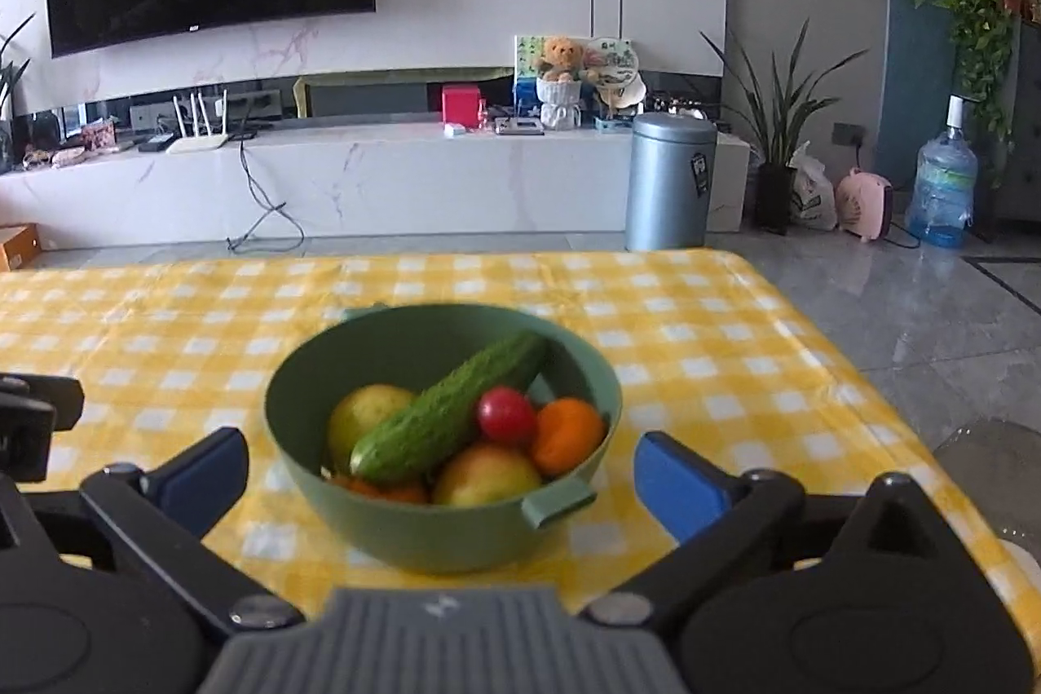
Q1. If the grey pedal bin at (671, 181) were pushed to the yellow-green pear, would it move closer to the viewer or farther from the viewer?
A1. Closer

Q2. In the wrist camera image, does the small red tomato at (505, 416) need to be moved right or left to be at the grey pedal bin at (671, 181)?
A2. Right

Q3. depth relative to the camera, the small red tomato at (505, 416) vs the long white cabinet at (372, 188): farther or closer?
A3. Closer

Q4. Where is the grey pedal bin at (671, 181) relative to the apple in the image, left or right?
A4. Right

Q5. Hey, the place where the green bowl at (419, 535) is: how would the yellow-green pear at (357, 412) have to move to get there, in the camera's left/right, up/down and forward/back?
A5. Right 3.9 cm, down 4.2 cm, back 8.3 cm

